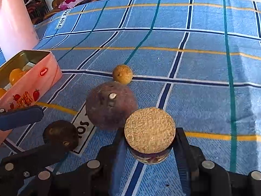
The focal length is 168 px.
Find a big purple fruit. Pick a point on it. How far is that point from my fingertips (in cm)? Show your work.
Where the fingertips would meet: at (150, 135), depth ≈ 12.9 cm
Big purple fruit: at (111, 106), depth ≈ 14.0 cm
Ahead = object depth - fingertip depth = 14.0 - 12.9 = 1.1 cm
Right of the fingertips ≈ -3.3 cm
Down from the fingertips ≈ -2.2 cm
Distance = √(ahead² + right² + down²) = √(1.1² + (-3.3)² + (-2.2)²) = 4.1 cm
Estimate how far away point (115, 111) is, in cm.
14.0
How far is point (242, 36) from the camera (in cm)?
28.6
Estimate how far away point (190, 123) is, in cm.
15.9
